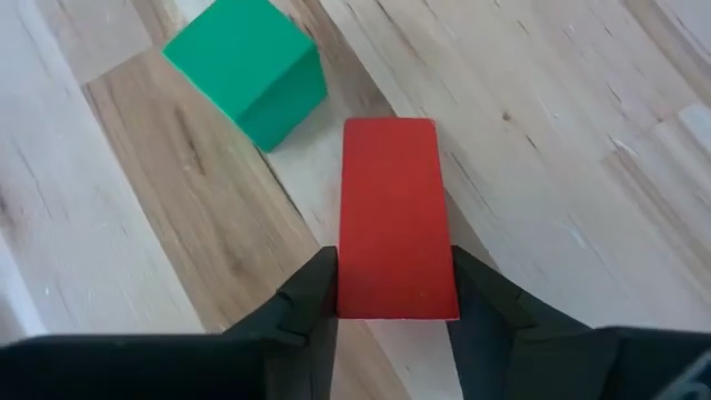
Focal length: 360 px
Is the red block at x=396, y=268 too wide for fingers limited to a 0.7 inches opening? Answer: yes
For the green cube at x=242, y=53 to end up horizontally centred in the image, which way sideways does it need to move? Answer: right
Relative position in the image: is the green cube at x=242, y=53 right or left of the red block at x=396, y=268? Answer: left
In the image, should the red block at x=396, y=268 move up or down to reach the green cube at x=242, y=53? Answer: up
